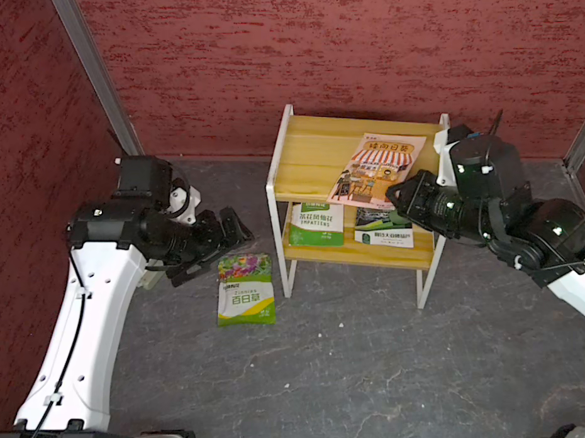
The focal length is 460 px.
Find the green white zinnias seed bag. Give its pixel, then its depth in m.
(247, 290), 0.973 m
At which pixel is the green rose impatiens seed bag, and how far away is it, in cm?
(312, 224), 89.2 cm
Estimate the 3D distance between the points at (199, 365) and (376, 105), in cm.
70.8
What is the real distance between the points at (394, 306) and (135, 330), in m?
0.54
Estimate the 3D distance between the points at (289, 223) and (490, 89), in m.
0.60
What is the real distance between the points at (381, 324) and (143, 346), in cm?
48.1
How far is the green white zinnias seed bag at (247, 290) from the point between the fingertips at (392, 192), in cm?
44.6
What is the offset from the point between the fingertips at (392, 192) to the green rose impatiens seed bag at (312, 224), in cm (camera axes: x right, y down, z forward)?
-13.1, 5.7, 20.6
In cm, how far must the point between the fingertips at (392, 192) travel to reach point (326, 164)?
13.6
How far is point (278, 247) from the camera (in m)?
0.82
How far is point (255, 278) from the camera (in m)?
1.00
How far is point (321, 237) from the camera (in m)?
0.88
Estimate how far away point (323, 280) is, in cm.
100.4
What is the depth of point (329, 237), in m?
0.88
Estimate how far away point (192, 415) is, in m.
0.82
